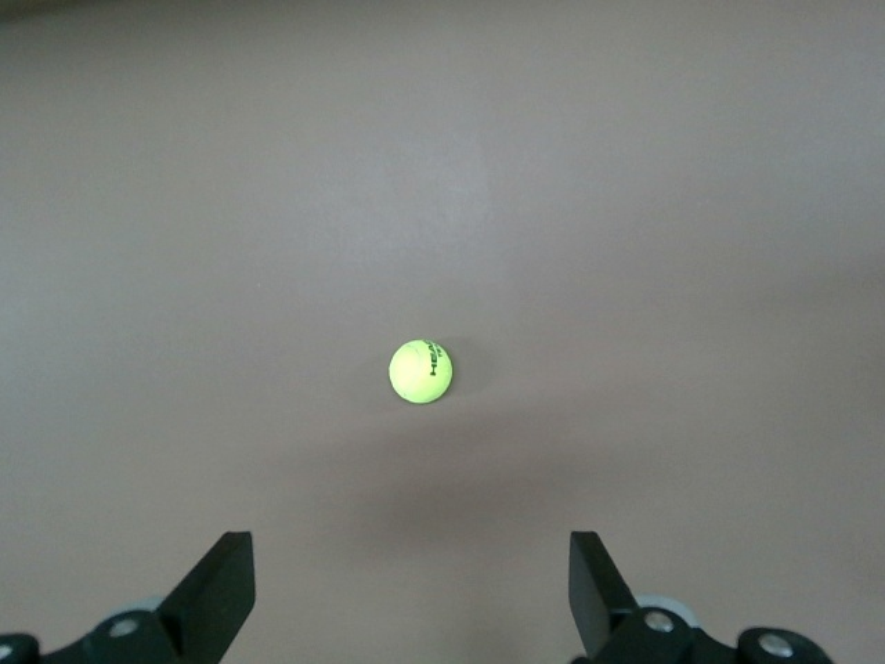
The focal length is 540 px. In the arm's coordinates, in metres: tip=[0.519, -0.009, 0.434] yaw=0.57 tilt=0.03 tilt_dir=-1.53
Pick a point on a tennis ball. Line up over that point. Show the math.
Tennis ball: at (419, 365)
Spot straight below the gripper: (443, 355)
Error right in the picture ~ -0.023 m
Error up in the picture ~ -0.008 m
Picture right, in the arm's axes = (cos(yaw), sin(yaw)) = (cos(0.57), sin(0.57)) = (0.842, 0.540)
Picture up, in the arm's axes = (-sin(yaw), cos(yaw)) = (-0.540, 0.842)
Move = error right * picture right + error up * picture up = -0.023 * (0.842, 0.540) + (-0.008) * (-0.540, 0.842) = (-0.015, -0.019) m
New position = tip + move = (0.519, -0.009) + (-0.015, -0.019) = (0.504, -0.028) m
Distance to move = sqrt((-0.015)**2 + (-0.019)**2) = 0.024 m
Lined up before moving (within 0.02 m)? 0.024 >= 0.02, so no
